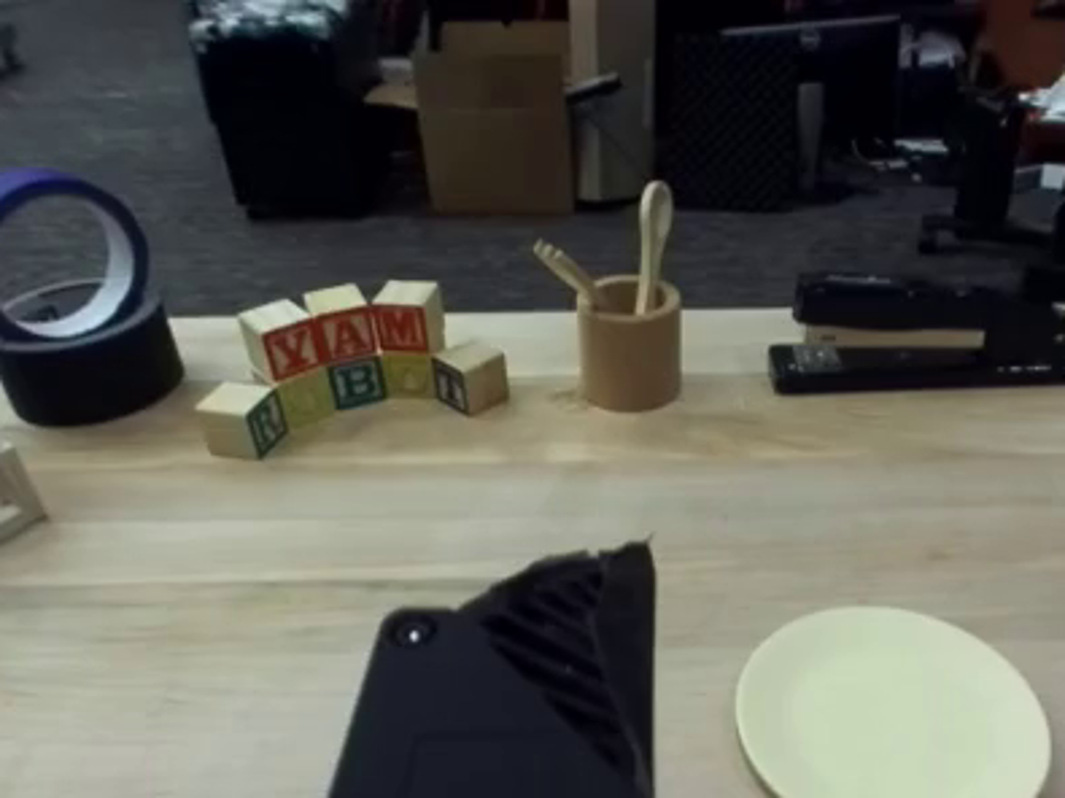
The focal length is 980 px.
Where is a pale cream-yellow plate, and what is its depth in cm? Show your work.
Location: (888, 713)
Edge pixels: (737, 723), (1047, 723)
Size in pixels = 1047 - 737 = 310 px
Actual size ≈ 11.5 cm
Depth = focal length × actual size / size in pixels = 980 × 11.5 / 310 = 36.4 cm
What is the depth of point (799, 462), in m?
0.52
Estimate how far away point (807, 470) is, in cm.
51.4
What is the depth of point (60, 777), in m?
0.36
